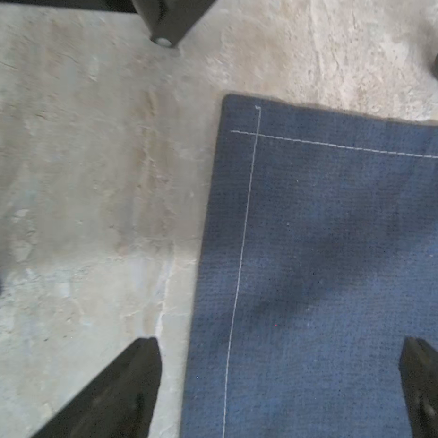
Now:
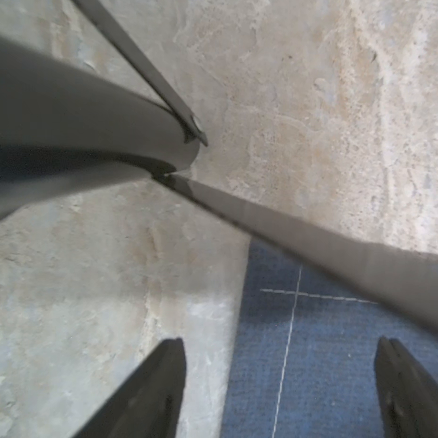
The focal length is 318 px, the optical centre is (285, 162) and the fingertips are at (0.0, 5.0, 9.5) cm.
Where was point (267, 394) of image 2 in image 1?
[237, 214]
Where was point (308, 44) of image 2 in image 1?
out of view
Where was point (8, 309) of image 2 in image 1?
[36, 155]
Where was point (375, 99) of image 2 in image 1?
[307, 5]
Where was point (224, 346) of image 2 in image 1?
[204, 181]
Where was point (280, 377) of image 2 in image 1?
[246, 200]
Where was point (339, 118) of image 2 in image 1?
[283, 17]
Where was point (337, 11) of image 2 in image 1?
out of view
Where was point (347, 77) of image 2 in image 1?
out of view
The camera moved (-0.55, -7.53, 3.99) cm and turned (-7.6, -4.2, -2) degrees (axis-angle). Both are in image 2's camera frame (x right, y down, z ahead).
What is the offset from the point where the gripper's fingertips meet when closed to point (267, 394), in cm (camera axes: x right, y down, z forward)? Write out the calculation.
In image 1: (237, 214)
Lens distortion: small
Corrected for the turn = (237, 214) rotated by (7.6, 4.2, 2) degrees = (260, 170)
Disparity in y = 170 - 394 = -224 px
Pixels from centre = 170 - 162 = 8 px
Depth = (focal length * move down - pixels from centre * move ahead) / disparity = (318 * (-7.53) - 8 * 3.99) / (-224) = (-2394.54 - 31.92) / (-224) = -2426.46 / (-224) = 10.8 cm
Right of the camera: about -0.6 cm
Down from the camera: about 7.4 cm
Offset = (right, down, depth) - fingertips = (-0.6, 7.4, 10.8) - (0.0, 5.0, 9.5) = (-0.6, 2.4, 1.3) cm
Between the fingers? no
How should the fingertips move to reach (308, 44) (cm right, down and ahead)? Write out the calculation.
In image 1: out of view, so can't triangulate
Depth: about 10.9 cm
Right of the camera: about 0.8 cm
Down from the camera: about -3.8 cm
Offset = (right, down, depth) - fingertips = (0.8, -3.8, 10.9) - (0.0, 5.0, 9.5) = (0.8, -8.8, 1.4) cm
Between the fingers? no
